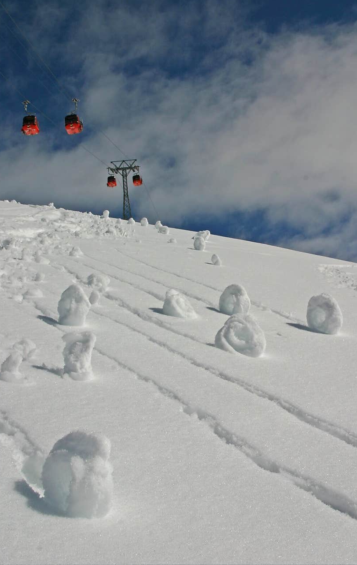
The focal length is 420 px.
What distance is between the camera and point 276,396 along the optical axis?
2620 millimetres

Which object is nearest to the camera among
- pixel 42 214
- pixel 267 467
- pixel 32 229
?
pixel 267 467

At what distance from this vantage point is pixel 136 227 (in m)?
11.0

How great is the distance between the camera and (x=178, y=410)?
235 cm

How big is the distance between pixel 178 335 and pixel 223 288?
6.86 ft

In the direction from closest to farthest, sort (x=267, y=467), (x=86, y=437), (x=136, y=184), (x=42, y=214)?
1. (x=86, y=437)
2. (x=267, y=467)
3. (x=42, y=214)
4. (x=136, y=184)

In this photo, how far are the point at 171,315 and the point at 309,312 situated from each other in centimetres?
144

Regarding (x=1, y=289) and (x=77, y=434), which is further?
(x=1, y=289)

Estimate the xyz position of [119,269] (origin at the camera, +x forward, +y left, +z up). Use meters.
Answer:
(6.23, 0.87, 0.20)

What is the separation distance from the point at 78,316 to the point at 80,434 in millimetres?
2136

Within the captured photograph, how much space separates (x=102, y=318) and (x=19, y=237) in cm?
438

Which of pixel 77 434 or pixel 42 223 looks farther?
pixel 42 223

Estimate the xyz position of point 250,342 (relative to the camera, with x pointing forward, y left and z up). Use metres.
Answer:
(3.32, -0.57, -0.48)

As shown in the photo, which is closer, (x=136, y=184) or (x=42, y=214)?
(x=42, y=214)

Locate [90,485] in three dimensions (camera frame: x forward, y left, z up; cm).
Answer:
(147, 31, -72)

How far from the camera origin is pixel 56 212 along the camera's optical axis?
1053 centimetres

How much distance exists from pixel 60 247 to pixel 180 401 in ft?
17.6

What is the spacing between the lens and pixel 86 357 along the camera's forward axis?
2625 millimetres

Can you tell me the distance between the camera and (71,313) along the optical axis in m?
3.62

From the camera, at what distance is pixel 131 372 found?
9.23 feet

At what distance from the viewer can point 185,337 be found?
361cm

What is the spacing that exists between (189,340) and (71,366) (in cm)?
119

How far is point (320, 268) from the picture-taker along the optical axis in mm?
8325
